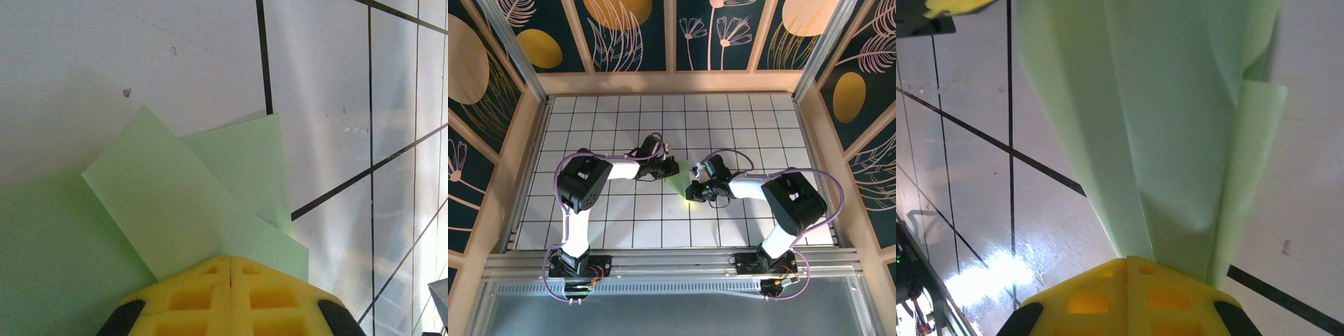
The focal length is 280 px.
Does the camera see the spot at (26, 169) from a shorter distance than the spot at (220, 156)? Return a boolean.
true

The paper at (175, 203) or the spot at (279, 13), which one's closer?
paper at (175, 203)

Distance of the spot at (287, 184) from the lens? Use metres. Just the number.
0.118

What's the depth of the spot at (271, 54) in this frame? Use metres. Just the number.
0.105

